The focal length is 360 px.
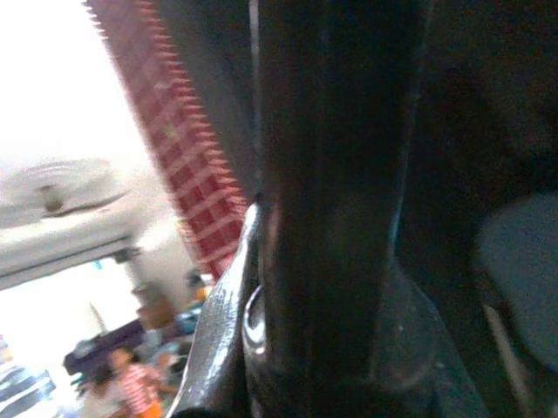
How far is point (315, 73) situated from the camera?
0.054 metres

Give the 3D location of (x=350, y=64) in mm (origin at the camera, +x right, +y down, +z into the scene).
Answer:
(11, -21, 53)

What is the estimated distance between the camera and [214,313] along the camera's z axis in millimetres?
66

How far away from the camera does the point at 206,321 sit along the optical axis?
0.066 metres

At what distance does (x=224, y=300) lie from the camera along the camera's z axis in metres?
0.067

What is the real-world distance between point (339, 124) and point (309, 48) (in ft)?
0.040

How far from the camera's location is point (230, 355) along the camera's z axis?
59 mm

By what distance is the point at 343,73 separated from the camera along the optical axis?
0.175 feet

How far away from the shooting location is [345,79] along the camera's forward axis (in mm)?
54

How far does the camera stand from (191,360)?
6.3cm

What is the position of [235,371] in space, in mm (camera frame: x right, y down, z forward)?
(-7, 27, 58)

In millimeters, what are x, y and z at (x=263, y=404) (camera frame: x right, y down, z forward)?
(-3, 32, 58)

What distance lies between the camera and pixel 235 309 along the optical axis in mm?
65
